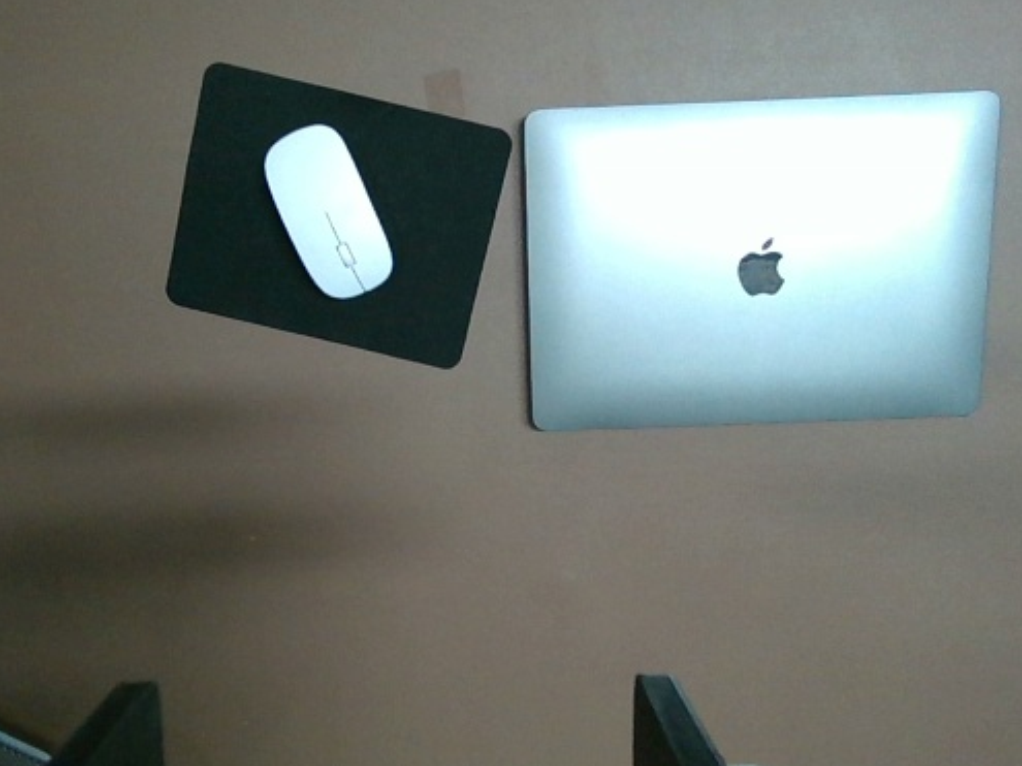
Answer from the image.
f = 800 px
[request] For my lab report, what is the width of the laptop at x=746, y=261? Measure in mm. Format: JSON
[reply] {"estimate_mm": 209}
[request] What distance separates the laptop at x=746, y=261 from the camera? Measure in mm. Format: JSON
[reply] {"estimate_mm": 524}
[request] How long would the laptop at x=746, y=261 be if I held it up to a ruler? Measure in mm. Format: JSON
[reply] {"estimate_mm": 302}
